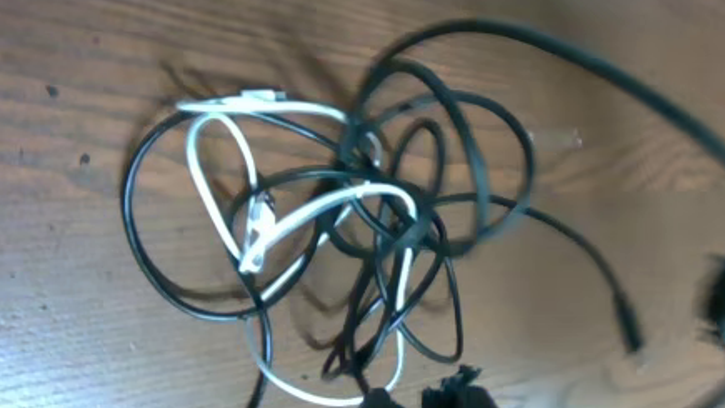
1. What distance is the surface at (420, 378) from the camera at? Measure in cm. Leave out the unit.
37.7
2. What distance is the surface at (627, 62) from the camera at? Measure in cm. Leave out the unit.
50.5
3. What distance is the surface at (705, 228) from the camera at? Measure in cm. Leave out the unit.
62.8
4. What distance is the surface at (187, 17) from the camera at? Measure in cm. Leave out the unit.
27.9
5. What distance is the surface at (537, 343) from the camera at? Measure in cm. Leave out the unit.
44.9
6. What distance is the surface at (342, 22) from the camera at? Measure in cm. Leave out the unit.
32.8
